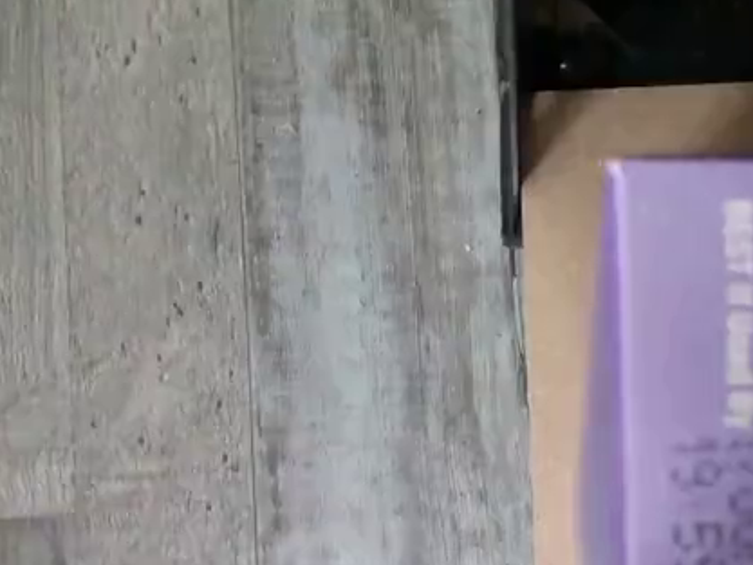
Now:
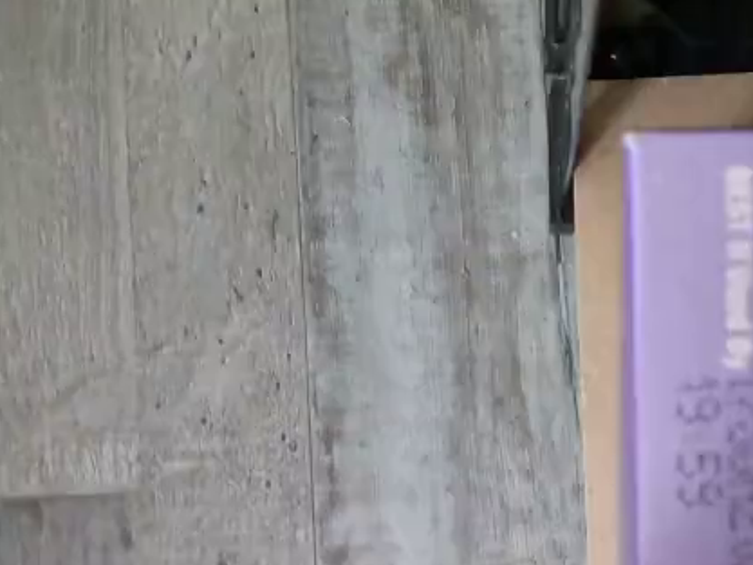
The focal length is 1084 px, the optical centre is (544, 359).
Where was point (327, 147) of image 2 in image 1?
[272, 156]
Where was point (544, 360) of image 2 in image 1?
[498, 377]
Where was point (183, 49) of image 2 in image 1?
[121, 54]
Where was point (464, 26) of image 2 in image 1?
[415, 31]
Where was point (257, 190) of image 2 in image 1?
[198, 200]
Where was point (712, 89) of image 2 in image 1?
[665, 100]
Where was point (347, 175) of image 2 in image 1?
[293, 186]
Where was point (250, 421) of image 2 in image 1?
[189, 441]
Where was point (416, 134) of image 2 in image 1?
[364, 142]
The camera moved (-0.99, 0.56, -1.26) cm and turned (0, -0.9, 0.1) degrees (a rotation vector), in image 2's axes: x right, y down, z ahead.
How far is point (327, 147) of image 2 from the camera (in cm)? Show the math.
Same point in image 1: (272, 156)
Lens distortion: small
Without the rotation = (272, 156) rotated by (0, 0.9, -0.1) degrees = (290, 157)
Shift in x = 290 - 327 = -37 px
Pixels from centre = 290 - 544 = -254 px
Depth = (focal length * move right - pixels from centre * move ahead) / shift = (1084 * (-0.99) - (-254) * (-1.26)) / (-37) = (-1073.16 - 320.04) / (-37) = -1393.2 / (-37) = 37.7 cm
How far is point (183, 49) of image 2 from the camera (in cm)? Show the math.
Same point in image 1: (121, 54)
Lens distortion: small
Without the rotation = (121, 54) rotated by (0, 0.9, -0.1) degrees = (140, 57)
Shift in x = 140 - 183 = -43 px
Pixels from centre = 140 - 544 = -404 px
Depth = (focal length * move right - pixels from centre * move ahead) / shift = (1084 * (-0.99) - (-404) * (-1.26)) / (-43) = (-1073.16 - 509.04) / (-43) = -1582.2 / (-43) = 36.8 cm
